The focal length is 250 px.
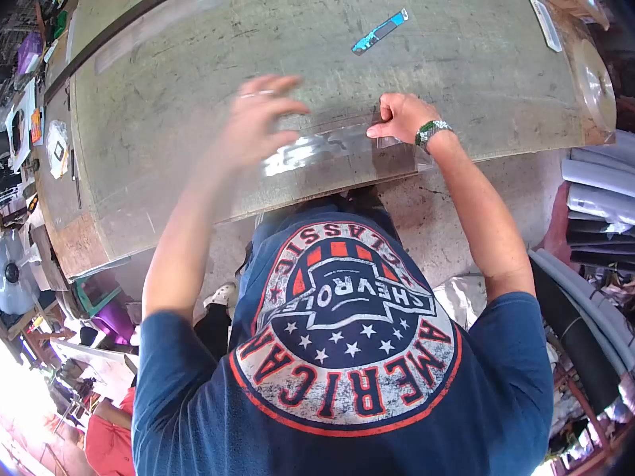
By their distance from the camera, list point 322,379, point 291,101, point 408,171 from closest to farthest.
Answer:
point 322,379, point 291,101, point 408,171

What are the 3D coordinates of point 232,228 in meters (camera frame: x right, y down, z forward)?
(-0.476, -0.053, 1.313)

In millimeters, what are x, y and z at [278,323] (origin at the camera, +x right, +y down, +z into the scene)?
(-36, 79, 215)

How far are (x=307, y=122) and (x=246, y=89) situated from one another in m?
0.130

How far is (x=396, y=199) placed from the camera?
1.273 metres

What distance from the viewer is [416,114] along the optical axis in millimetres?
306

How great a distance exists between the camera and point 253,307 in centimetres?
29.8

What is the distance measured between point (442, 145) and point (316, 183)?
0.743 ft

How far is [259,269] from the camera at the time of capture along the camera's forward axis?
0.340 metres

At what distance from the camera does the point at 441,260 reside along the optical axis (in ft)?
4.644

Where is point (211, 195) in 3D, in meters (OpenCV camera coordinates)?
(-0.132, -0.053, 0.282)

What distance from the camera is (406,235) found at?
135.3 cm

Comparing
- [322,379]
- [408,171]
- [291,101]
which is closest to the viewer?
[322,379]

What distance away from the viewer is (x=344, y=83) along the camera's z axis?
1.207 feet

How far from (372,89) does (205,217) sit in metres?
0.351

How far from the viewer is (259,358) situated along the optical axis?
0.617 ft

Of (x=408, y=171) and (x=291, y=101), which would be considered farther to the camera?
(x=408, y=171)

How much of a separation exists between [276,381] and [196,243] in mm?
206

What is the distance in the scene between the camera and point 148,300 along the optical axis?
26.0 centimetres

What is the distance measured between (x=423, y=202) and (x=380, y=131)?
3.335 feet

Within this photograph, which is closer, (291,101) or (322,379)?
(322,379)

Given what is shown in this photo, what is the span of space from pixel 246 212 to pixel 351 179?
204 mm
